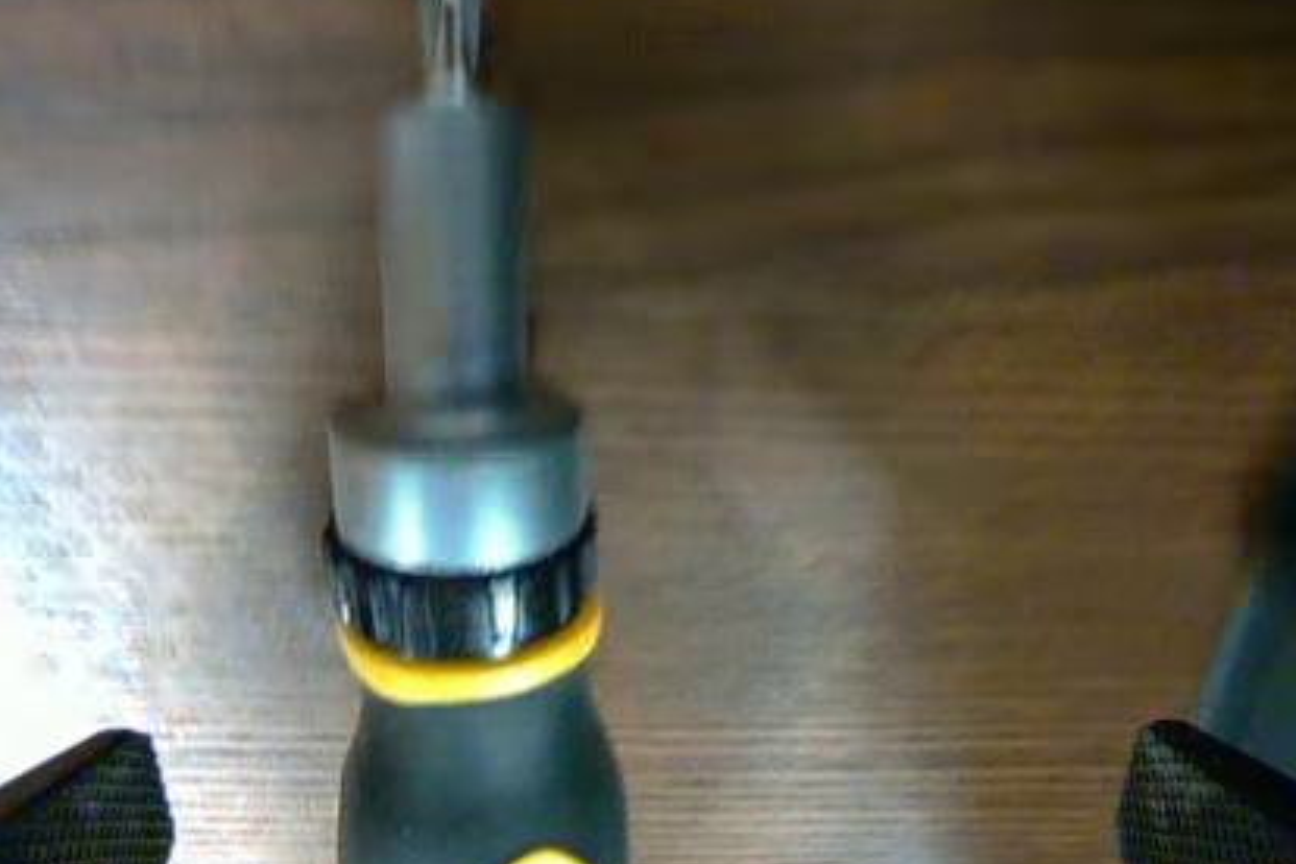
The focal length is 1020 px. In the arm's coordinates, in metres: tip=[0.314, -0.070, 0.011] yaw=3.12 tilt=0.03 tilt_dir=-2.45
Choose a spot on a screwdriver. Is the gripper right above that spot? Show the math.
Screwdriver: pixel (483, 806)
Spot straight below the gripper: (641, 726)
Gap right in the picture ≈ -0.014 m
Gap up in the picture ≈ 0.002 m
Picture right, in the arm's axes = (cos(yaw), sin(yaw)) = (cos(3.12), sin(3.12)) = (-1.000, 0.022)
Picture up, in the arm's axes = (-sin(yaw), cos(yaw)) = (-0.022, -1.000)
Move = gap right × picture right + gap up × picture up = -0.014 × (-1.000, 0.022) + 0.002 × (-0.022, -1.000) = (0.014, -0.002) m
Goal = tip + move = (0.314, -0.070) + (0.014, -0.002) = (0.328, -0.072) m
Distance to move = √(0.014² + (-0.002)²) = 0.014 m
Lined up (within 0.02 m)? 0.014 < 0.02, so yes
